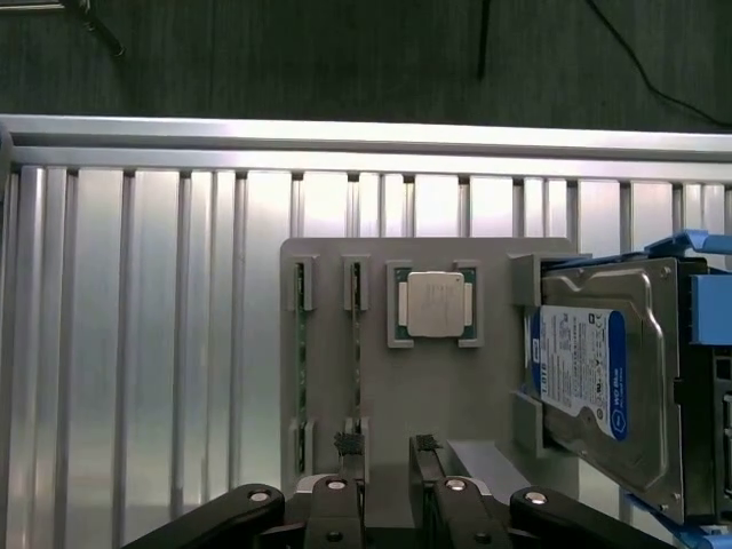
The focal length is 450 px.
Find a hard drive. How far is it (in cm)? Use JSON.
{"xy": [621, 380], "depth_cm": 19.9}
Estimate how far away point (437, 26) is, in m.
1.212
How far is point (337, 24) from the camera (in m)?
1.198
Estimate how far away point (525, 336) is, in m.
0.305
